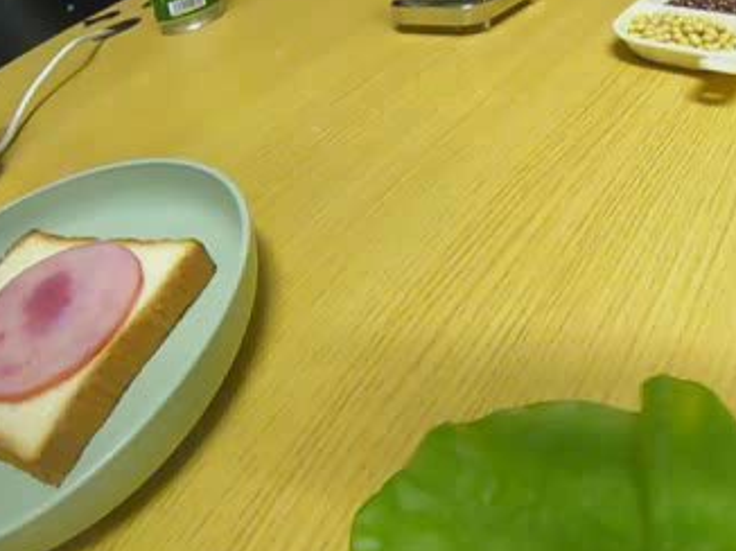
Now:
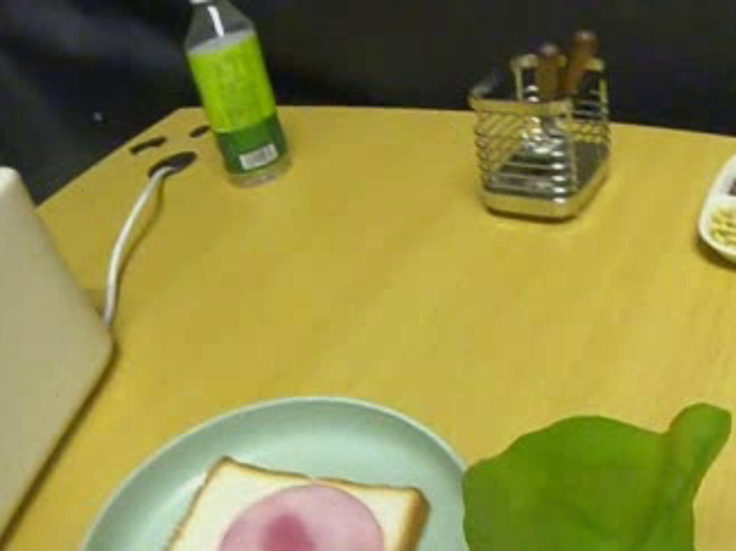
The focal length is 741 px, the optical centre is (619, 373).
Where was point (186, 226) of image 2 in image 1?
[105, 71]
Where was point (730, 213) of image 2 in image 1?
[652, 16]
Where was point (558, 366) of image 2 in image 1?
[423, 142]
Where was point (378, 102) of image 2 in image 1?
out of view
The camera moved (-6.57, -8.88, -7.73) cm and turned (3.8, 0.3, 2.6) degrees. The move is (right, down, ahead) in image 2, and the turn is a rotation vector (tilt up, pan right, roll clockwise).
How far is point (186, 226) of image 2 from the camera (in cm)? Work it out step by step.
Match in image 1: (105, 71)
Lens distortion: too large to triangulate
Depth ≈ 53.2 cm
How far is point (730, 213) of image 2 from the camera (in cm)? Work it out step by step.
Match in image 1: (652, 16)
Lens distortion: too large to triangulate
Depth ≈ 48.5 cm
